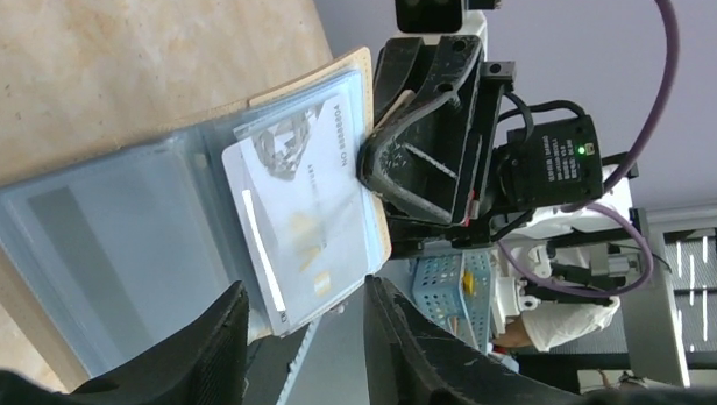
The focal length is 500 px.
The white card located at (300, 213) is at a depth of 7 in.
The spot at pixel (519, 403) is at a depth of 3 in.
The spot at pixel (163, 184) is at a depth of 6 in.
